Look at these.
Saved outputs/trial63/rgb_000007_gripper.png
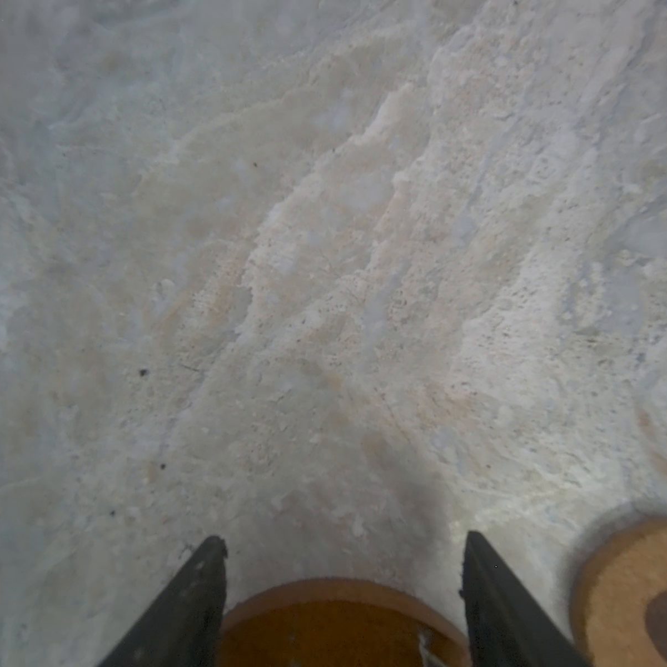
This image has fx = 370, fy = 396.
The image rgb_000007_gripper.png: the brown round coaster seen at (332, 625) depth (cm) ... 9
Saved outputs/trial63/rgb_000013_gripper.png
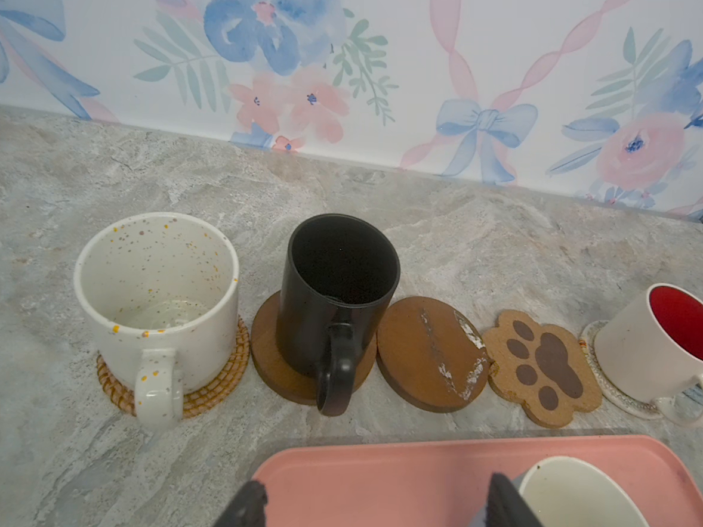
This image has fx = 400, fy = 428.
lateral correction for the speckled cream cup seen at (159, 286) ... left
